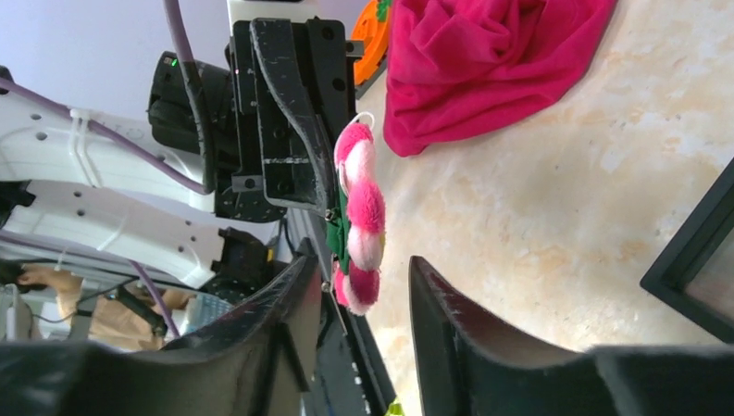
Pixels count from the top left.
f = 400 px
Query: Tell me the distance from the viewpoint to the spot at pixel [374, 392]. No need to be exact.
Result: 0.38 m, roughly.
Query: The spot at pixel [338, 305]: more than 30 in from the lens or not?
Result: no
